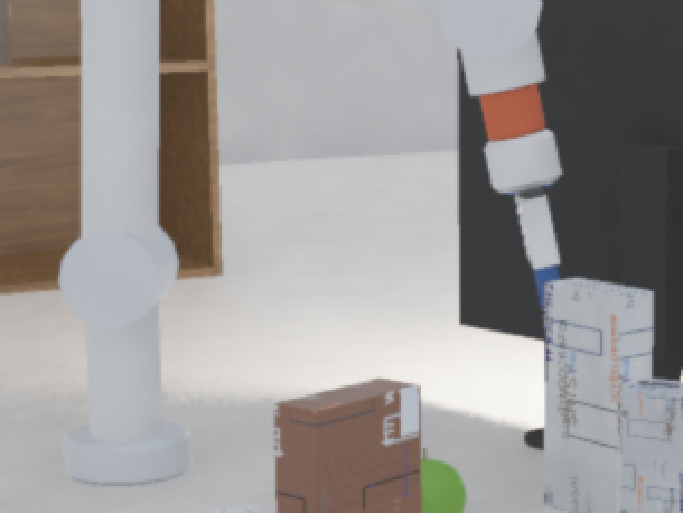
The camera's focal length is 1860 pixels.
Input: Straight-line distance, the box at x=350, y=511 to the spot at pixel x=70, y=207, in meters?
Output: 1.78 m
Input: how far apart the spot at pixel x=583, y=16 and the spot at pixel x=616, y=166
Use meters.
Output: 0.14 m
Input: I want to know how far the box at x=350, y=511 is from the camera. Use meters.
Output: 1.20 m
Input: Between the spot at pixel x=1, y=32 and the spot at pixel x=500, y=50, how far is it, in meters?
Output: 1.29 m
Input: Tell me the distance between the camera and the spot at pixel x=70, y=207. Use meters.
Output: 2.91 m
